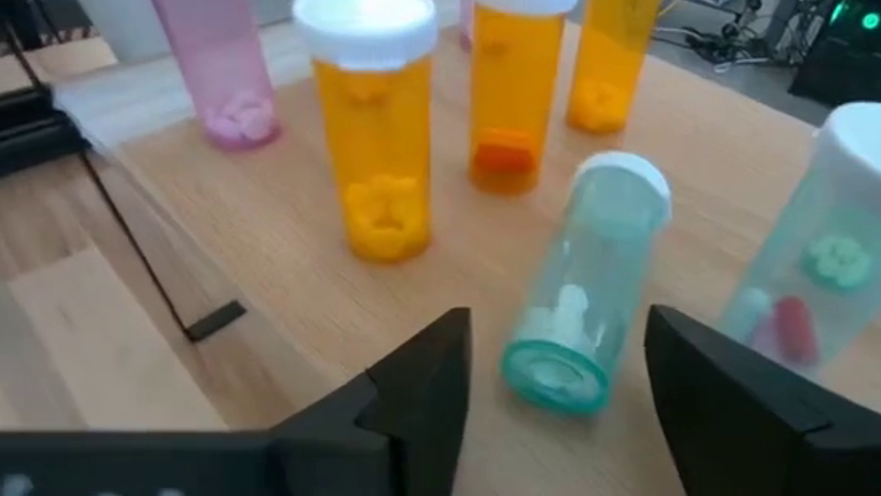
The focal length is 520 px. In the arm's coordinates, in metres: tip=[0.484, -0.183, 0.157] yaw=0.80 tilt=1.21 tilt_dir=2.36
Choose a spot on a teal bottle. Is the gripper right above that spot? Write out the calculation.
Teal bottle: at (583, 278)
Spot straight below the gripper: (561, 327)
Error right in the picture ≈ 0.003 m
Error up in the picture ≈ 0.004 m
Picture right, in the arm's axes = (cos(yaw), sin(yaw)) = (cos(0.80), sin(0.80)) = (0.697, 0.717)
Picture up, in the arm's axes = (-sin(yaw), cos(yaw)) = (-0.717, 0.697)
Move = error right · picture right + error up · picture up = 0.003 · (0.697, 0.717) + 0.004 · (-0.717, 0.697) = (-0.001, 0.005) m
Goal = tip + move = (0.484, -0.183) + (-0.001, 0.005) = (0.483, -0.178) m
Length of the move = √((-0.001)² + 0.005²) = 0.005 m
Lined up (within 0.02 m)? 0.005 < 0.02, so yes
